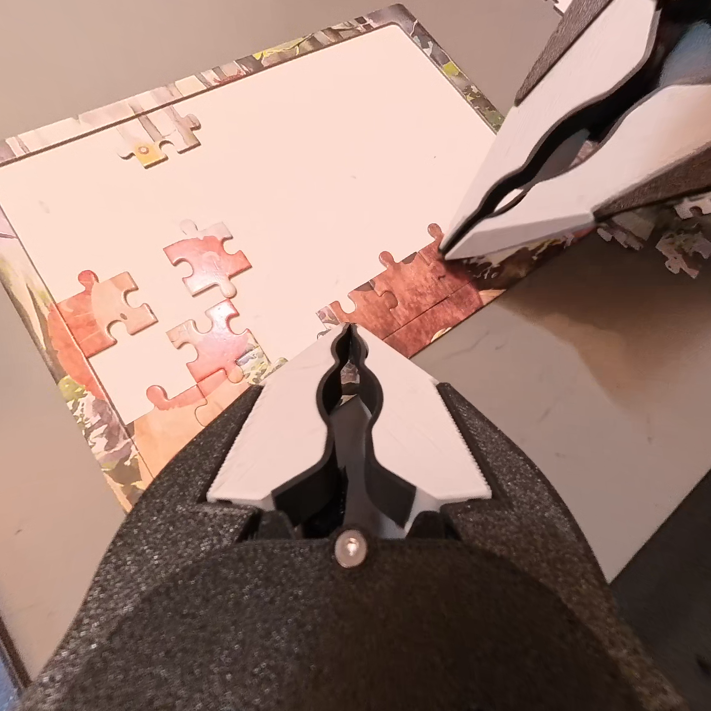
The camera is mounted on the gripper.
Question: What is the distance between the camera and the puzzle tray at x=307, y=127? In inches, please. Roughly is fine. Don't use digits.
Answer: seven inches

Question: From the camera's point of view, which is nearer: the spot at x=631, y=83 or the spot at x=184, y=306?
Answer: the spot at x=631, y=83

Question: Tell me if the spot at x=44, y=553 is nearer to the camera than 3 inches.
Answer: no

